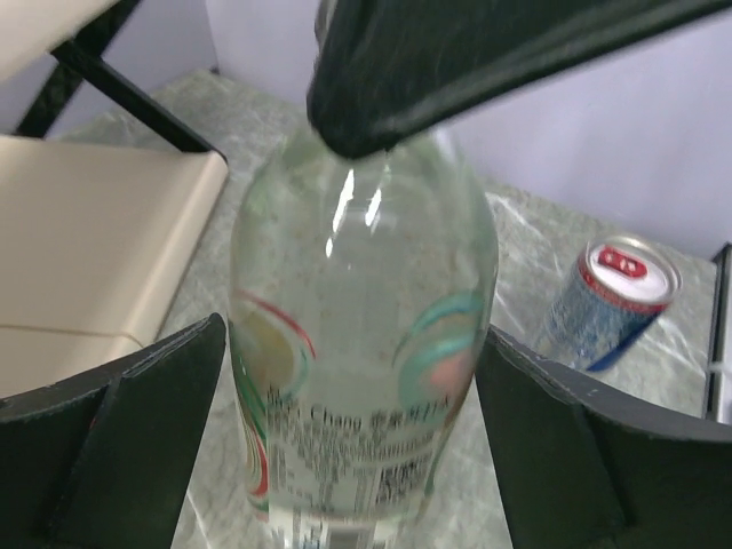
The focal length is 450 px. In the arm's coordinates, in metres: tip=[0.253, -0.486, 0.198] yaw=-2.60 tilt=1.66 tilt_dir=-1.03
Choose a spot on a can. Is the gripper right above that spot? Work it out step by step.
Can: at (621, 283)
Where the gripper would land: (337, 507)
Error right in the picture ≈ 0.143 m
Error up in the picture ≈ 0.070 m
Picture right, in the arm's axes = (cos(yaw), sin(yaw)) = (cos(-2.60), sin(-2.60)) = (-0.857, -0.516)
Picture up, in the arm's axes = (-sin(yaw), cos(yaw)) = (0.516, -0.857)
Move = error right × picture right + error up × picture up = 0.143 × (-0.857, -0.516) + 0.070 × (0.516, -0.857) = (-0.086, -0.134) m
New position = tip + move = (0.253, -0.486) + (-0.086, -0.134) = (0.167, -0.620) m
Length of the move = √((-0.086)² + (-0.134)²) = 0.159 m
Lined up (within 0.02 m)? 0.159 ≥ 0.02, so no
